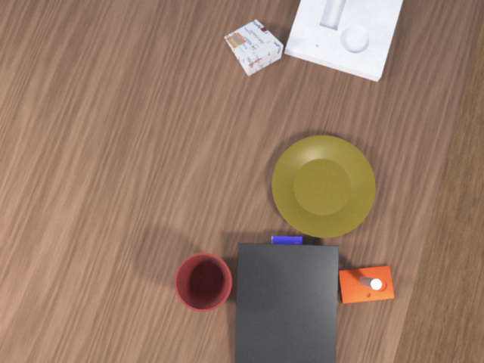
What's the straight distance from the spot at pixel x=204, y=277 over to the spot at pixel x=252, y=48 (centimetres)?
36.8
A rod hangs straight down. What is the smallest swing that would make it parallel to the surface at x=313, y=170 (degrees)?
90
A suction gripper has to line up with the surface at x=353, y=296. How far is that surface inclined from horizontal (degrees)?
0
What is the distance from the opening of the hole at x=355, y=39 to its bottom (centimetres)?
0.7
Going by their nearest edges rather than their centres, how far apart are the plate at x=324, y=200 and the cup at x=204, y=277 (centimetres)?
11.8
